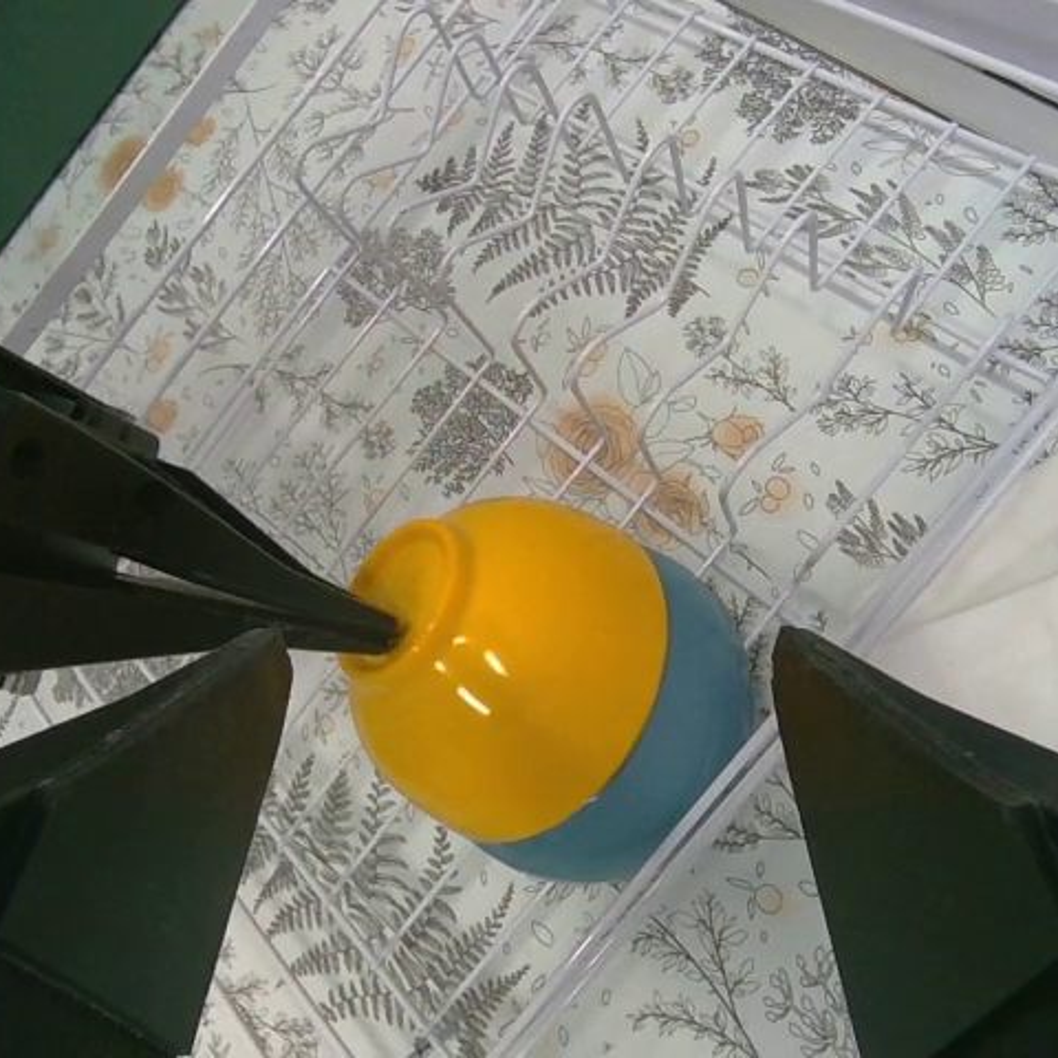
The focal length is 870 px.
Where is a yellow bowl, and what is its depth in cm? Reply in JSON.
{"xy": [508, 704], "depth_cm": 23.0}
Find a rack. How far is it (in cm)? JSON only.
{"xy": [576, 265], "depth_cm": 37.3}
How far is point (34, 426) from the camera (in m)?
0.15
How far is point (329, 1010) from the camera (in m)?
0.34
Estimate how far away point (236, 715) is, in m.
0.12
